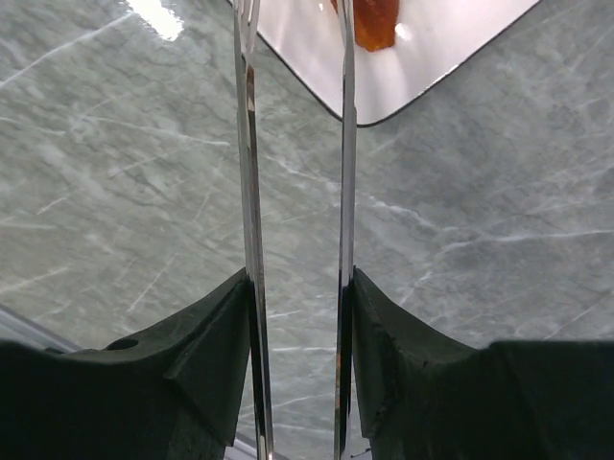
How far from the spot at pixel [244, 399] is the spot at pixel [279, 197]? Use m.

Roughly 0.244 m.

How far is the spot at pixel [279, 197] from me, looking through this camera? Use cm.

Roughly 25.8 cm.

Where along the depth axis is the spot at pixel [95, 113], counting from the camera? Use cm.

Roughly 23.2 cm.

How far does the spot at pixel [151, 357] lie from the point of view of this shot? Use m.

Roughly 0.060 m.

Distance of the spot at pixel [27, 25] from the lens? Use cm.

Roughly 20.6 cm.

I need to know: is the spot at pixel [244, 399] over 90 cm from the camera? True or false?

False.

